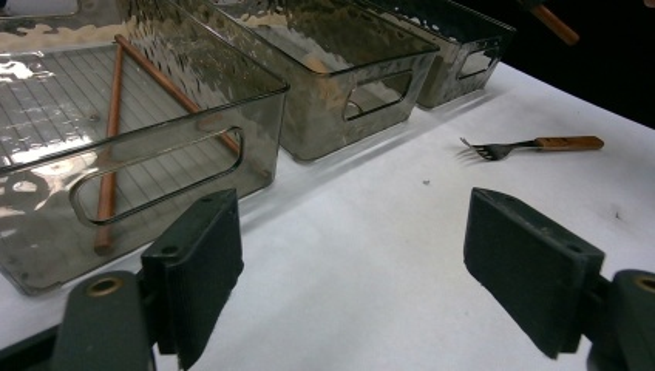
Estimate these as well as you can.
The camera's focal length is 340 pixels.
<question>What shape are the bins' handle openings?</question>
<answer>Rounded, elongated slots</answer>
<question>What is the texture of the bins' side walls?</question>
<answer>The side walls have a rippled, dimpled texture.</answer>
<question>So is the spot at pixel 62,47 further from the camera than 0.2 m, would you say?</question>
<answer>yes</answer>
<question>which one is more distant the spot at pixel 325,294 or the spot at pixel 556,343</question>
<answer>the spot at pixel 325,294</answer>
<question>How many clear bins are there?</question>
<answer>Three bins</answer>
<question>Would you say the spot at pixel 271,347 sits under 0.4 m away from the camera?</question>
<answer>yes</answer>
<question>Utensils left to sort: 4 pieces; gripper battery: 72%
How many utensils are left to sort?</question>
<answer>There are 4 pieces left to sort.</answer>
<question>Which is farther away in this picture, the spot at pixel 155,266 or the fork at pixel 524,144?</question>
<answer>the fork at pixel 524,144</answer>
